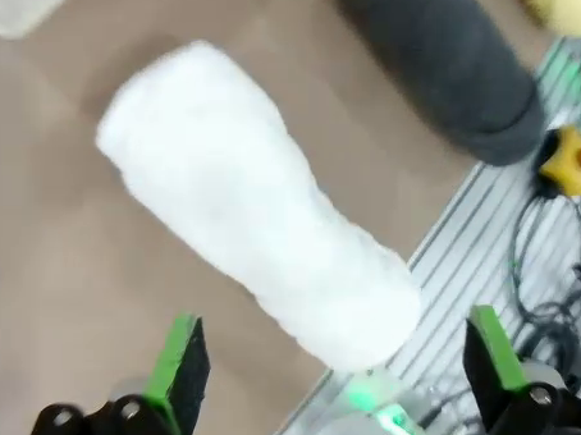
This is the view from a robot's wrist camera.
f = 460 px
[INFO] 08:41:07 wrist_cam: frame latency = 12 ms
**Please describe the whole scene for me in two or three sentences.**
A bright white roll of soft material lies diagonally across a brown surface, with a dark grey roll beyond it. To the right is a ridged, silvery metal surface with black cables and a yellow and black object on it. Two black and green gripper fingers reach in from the bottom, and a green light glows between them.

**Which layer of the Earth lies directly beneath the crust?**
The mantle

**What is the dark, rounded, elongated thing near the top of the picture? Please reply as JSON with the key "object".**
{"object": "what looks like a rolled-up dark grey towel or cloth"}

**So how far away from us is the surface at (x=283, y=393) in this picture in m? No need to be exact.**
0.32

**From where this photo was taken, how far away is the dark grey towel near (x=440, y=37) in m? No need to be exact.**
0.27

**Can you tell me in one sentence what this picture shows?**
A gripper with black and green fingers is over a brown surface where a white, rolled-up piece of soft material lies near a dark grey one.

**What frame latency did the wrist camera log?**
12 ms

